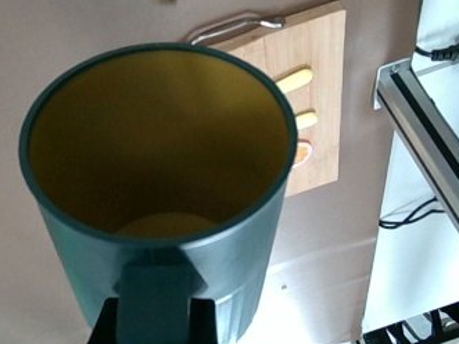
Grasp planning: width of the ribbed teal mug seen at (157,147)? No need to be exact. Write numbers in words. seven centimetres
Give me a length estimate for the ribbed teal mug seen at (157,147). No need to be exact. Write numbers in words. ten centimetres
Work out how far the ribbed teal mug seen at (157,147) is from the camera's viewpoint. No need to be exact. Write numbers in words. nineteen centimetres
